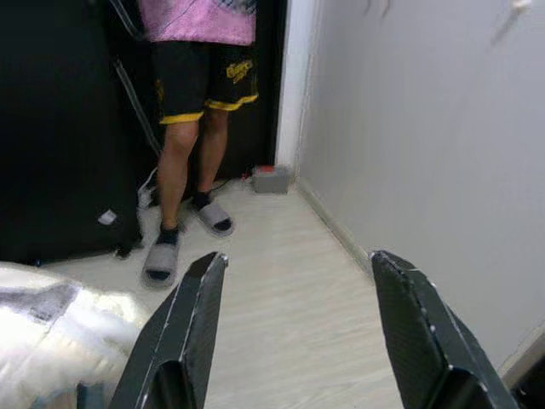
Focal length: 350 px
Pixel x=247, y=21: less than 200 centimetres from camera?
Yes.
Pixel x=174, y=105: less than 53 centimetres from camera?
No.
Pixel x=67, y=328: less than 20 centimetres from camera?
No.
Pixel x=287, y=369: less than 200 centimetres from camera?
Yes.
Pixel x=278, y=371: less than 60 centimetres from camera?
No.
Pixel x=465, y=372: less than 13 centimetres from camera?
Yes.
